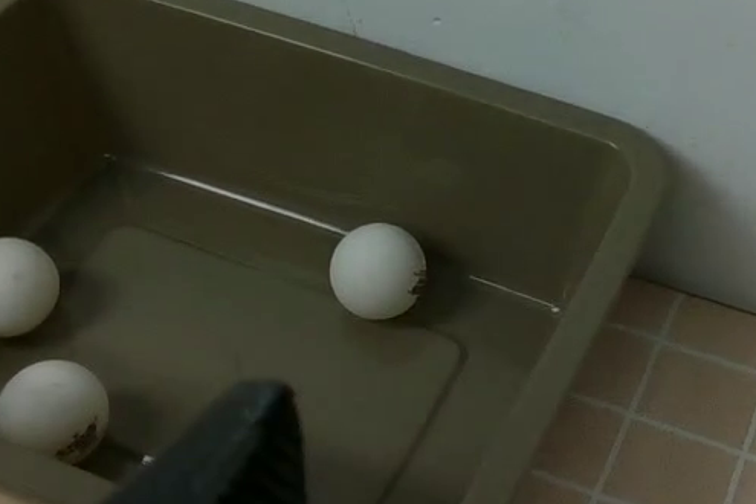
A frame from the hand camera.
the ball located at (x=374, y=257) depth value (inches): 22.4
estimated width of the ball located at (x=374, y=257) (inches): 1.5
